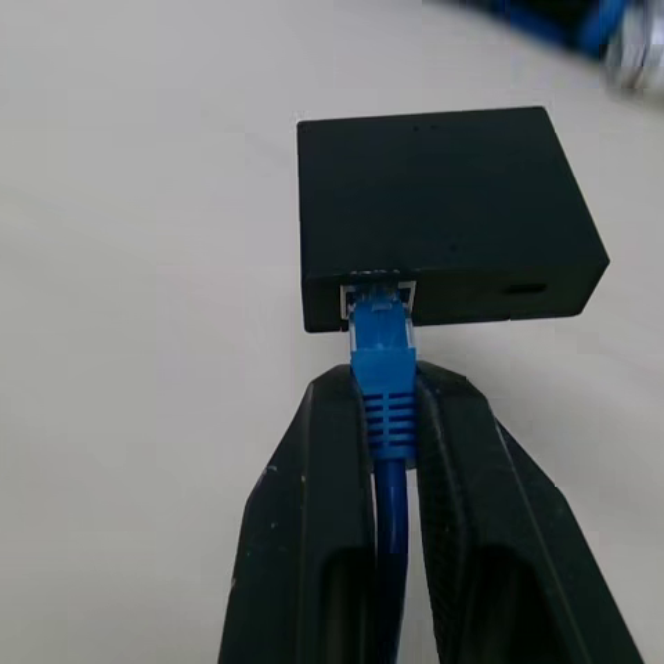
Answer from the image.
Judging by the image, how wide do you think the small black box at (458, 204) is (m)?
=> 0.054
What's the z-distance of the small black box at (458, 204) from the camera (m)?
=> 0.102
